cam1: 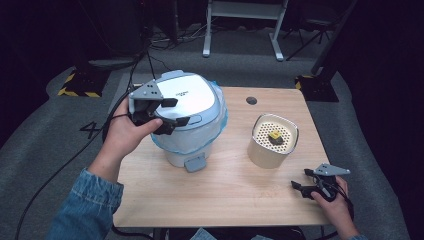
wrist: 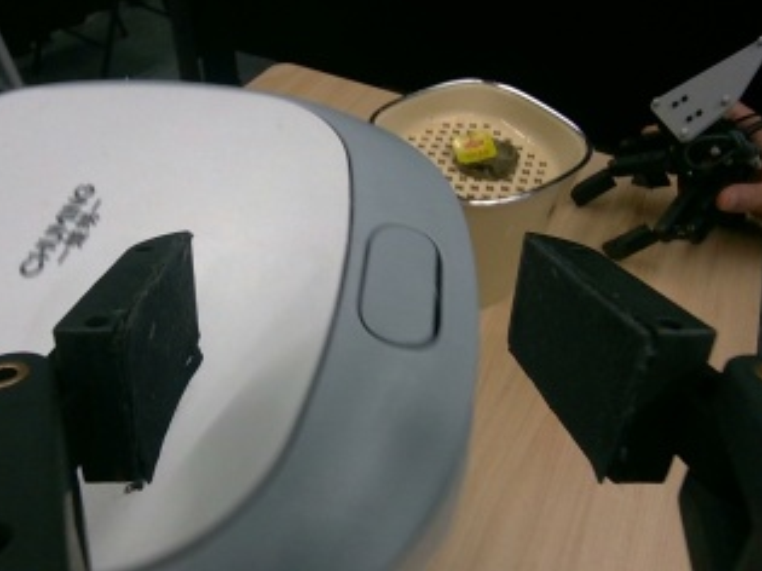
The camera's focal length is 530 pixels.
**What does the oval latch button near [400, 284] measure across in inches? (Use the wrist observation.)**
0.8 in

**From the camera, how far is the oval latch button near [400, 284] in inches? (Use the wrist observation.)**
5.4 in

